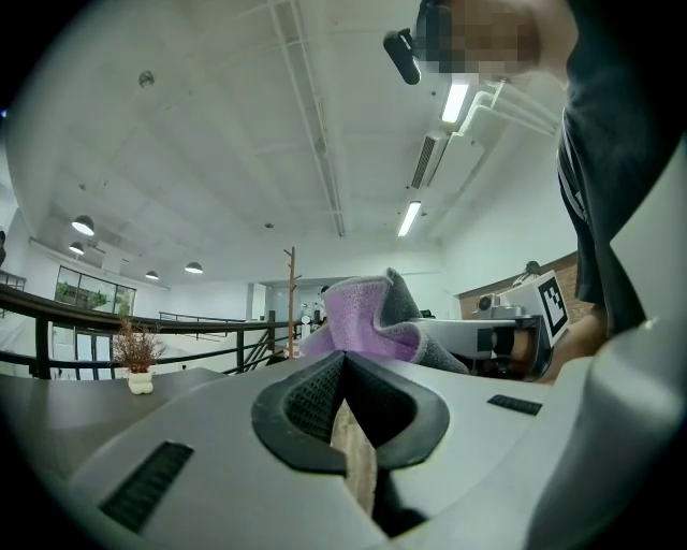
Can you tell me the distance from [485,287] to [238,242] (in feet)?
22.897

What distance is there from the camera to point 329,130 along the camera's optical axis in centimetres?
178.3

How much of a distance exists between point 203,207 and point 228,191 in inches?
39.77

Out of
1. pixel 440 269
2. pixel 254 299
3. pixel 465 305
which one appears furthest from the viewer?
pixel 254 299

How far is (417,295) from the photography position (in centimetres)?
422.2

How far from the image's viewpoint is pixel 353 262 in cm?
455.8

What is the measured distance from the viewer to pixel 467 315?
3542mm

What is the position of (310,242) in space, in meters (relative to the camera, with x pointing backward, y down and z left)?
(-4.743, -0.885, 0.975)

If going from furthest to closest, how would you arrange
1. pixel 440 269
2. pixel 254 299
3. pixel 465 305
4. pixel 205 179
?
pixel 254 299, pixel 440 269, pixel 465 305, pixel 205 179

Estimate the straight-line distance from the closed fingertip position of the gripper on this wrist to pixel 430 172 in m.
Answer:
2.621

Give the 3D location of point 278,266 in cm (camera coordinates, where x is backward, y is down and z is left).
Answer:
(-465.6, -14.7, 193.8)

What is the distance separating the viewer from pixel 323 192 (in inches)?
128.88

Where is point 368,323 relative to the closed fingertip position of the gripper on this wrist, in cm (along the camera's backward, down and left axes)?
(-3.2, -0.6, -1.5)

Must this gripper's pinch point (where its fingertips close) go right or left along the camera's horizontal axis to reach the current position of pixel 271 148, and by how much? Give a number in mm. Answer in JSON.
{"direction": "left", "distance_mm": 1207}

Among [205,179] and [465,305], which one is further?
[465,305]

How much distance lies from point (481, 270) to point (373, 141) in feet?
10.970

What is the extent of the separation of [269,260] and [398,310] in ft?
16.739

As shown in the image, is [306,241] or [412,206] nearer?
[412,206]

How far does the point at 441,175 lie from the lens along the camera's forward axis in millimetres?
1923

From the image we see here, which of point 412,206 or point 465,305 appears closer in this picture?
point 412,206

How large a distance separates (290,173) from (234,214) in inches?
81.42

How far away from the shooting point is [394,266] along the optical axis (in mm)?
4466

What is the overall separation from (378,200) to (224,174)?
325.8cm

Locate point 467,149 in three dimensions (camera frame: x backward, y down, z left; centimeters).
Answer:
(-141.8, -150.1, -152.2)

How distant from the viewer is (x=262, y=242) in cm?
479.8

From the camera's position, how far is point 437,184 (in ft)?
6.856

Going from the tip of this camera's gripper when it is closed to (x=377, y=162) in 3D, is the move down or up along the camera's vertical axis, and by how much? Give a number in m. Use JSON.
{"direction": "up", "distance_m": 1.945}
